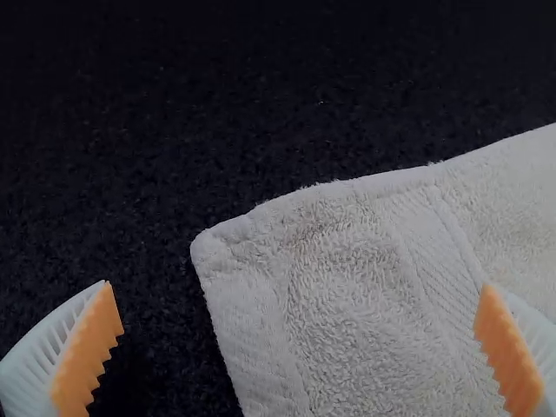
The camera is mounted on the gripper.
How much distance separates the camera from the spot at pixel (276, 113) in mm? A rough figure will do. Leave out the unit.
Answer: 165
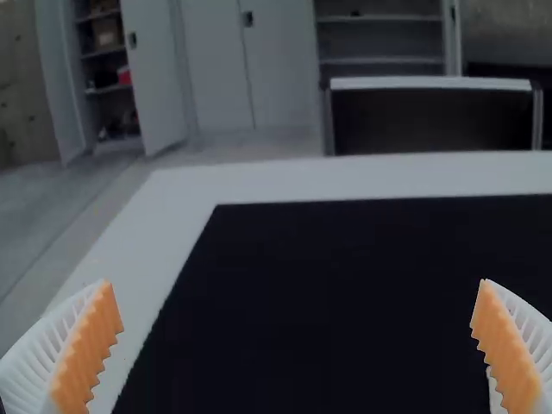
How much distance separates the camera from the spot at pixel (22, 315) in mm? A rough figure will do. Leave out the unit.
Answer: 1776
